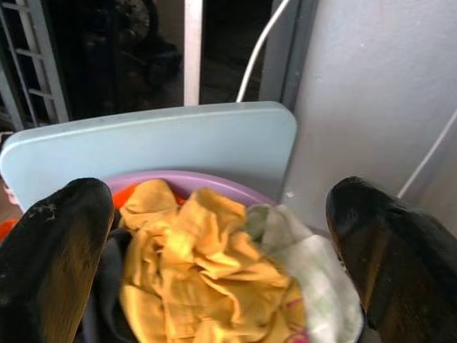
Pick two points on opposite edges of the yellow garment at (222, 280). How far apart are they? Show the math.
True span ~ 13.6 cm
Endpoints: (123, 280), (294, 280)
Span in the image = 294 - 123 = 171 px
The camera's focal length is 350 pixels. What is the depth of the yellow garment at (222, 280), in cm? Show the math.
Depth = focal length * true span / span in the image = 350 * 13.6 / 171 = 27.8 cm
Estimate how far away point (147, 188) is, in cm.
39.1
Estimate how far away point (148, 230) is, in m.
0.311
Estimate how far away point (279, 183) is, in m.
0.534
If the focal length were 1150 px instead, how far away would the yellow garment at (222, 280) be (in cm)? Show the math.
Depth = focal length * true span / span in the image = 1150 * 13.6 / 171 = 91.5 cm
